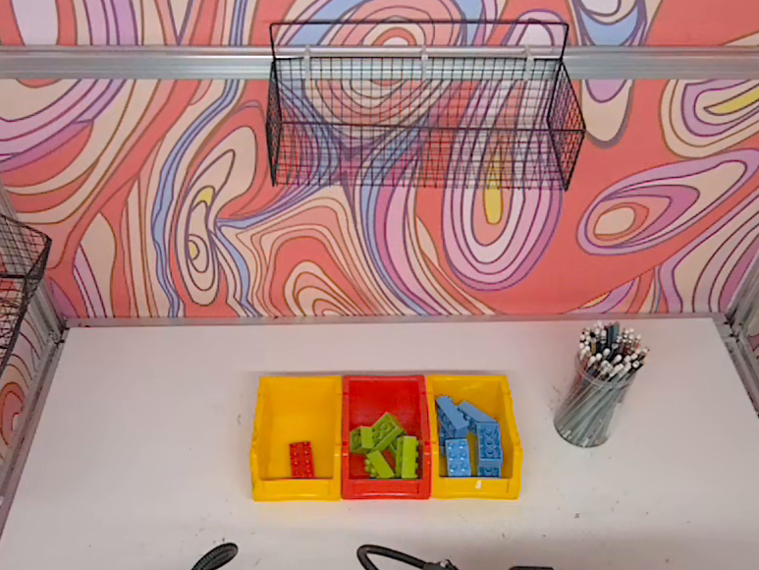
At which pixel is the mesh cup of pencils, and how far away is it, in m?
(610, 353), 0.953 m
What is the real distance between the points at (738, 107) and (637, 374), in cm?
40.5
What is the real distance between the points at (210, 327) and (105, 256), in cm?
20.7
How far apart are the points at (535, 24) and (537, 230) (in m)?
0.323
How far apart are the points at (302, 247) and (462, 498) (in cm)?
48.6
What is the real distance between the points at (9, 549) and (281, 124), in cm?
67.3
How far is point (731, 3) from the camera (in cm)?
90.0
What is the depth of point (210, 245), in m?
1.175
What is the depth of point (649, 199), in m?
1.127
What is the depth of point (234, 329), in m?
1.277
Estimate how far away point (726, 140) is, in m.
1.041
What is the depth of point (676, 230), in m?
1.166
